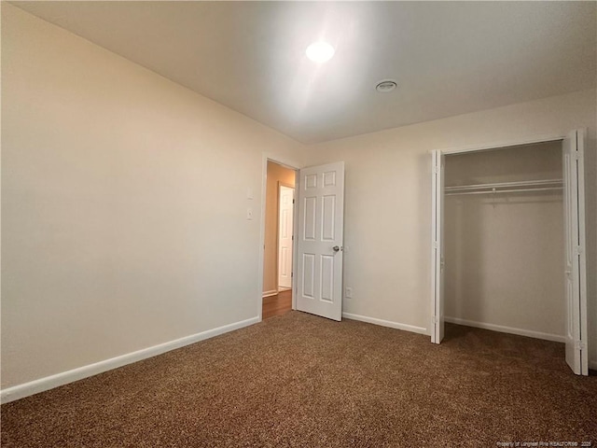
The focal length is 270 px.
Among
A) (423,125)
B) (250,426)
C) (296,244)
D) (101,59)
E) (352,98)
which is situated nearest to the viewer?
(250,426)

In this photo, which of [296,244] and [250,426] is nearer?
[250,426]

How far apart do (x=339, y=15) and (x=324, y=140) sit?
7.79 feet

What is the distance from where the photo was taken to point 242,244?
3.25m

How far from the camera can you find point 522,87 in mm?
2469

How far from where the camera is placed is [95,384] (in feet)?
6.41

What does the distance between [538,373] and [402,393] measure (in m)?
1.28

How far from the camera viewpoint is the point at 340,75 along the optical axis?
232 centimetres

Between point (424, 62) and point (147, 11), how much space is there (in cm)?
198

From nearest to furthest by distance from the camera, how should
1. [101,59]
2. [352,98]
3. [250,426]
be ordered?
[250,426] < [101,59] < [352,98]

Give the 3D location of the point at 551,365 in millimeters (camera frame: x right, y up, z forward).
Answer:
(2224, -1241, 2393)

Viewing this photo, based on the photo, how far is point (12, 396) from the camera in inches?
67.8

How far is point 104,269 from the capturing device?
213cm

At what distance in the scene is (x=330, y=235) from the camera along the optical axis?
3.74 metres

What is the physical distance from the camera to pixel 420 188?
329cm

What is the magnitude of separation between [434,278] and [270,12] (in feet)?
9.08

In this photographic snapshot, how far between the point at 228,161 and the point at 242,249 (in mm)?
1039

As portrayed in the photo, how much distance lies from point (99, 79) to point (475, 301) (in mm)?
4569

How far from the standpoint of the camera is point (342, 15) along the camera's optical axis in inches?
66.3

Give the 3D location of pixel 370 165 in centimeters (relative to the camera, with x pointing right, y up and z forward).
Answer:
(98, 79, 368)

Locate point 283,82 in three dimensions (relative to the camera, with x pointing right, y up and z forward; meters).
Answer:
(-0.14, 1.28, 2.47)

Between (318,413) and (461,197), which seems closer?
(318,413)

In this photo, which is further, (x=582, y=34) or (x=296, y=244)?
(x=296, y=244)
